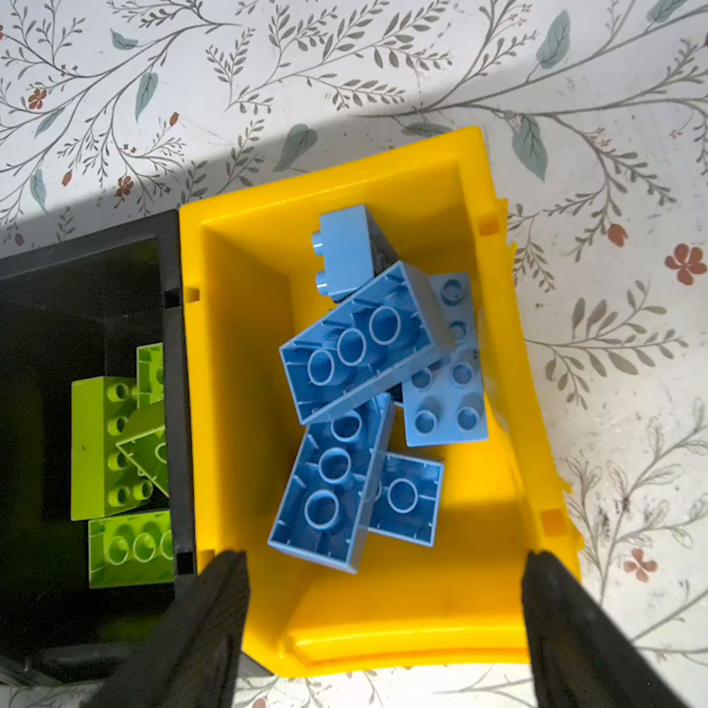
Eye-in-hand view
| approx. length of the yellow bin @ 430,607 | 17.9 cm. |
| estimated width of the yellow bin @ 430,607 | 11.9 cm. |
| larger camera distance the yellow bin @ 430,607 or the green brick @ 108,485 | The green brick. |
